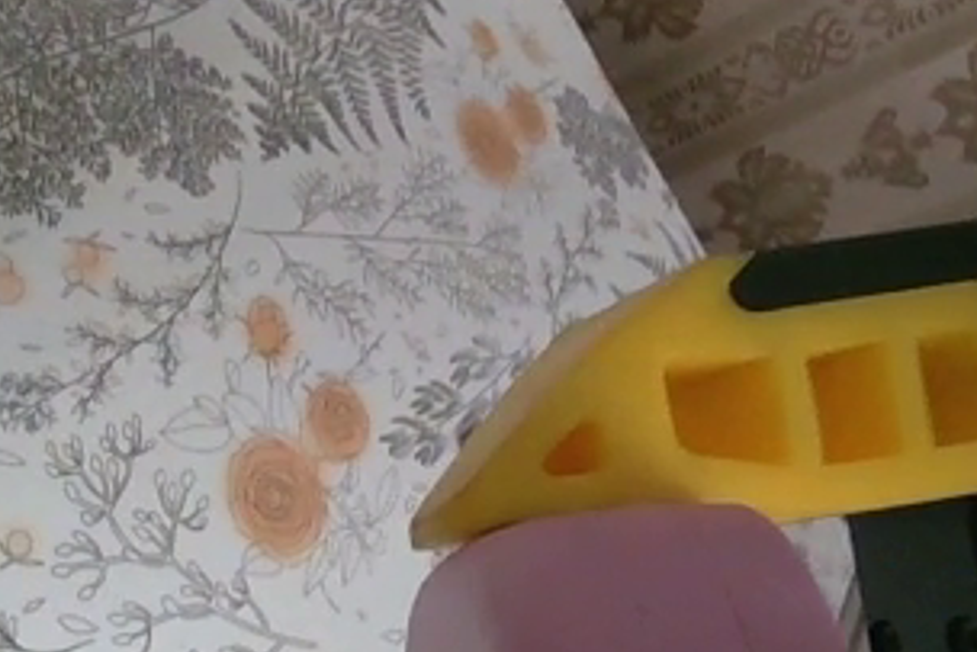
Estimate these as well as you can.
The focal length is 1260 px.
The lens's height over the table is 0.29m.
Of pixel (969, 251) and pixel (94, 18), pixel (94, 18) is lower.
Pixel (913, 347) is 0.25m above the table.
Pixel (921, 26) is 0.14m above the table.
